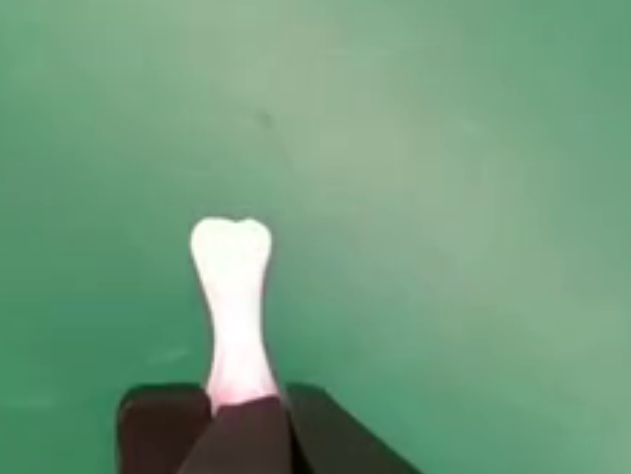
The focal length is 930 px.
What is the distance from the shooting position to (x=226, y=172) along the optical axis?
15.5 cm

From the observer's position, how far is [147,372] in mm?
150

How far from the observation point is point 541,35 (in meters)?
0.163

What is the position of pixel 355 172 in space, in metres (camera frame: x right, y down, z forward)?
(0.006, -0.011, 0.157)

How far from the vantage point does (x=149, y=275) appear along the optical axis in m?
0.152

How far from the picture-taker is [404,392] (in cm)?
15.4

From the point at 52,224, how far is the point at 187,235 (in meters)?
0.023

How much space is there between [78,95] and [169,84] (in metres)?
0.016

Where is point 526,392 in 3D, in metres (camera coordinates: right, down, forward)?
(0.034, 0.025, 0.156)

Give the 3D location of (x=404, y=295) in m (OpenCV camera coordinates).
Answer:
(0.014, 0.010, 0.156)

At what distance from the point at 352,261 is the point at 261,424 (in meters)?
0.066

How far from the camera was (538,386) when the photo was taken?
0.513 feet

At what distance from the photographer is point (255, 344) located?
0.497ft

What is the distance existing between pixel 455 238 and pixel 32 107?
0.074 metres

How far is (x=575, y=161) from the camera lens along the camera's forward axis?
0.529 feet

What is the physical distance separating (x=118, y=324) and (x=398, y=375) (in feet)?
0.153

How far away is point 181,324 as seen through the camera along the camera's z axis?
0.496 ft

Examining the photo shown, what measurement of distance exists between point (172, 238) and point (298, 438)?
70mm
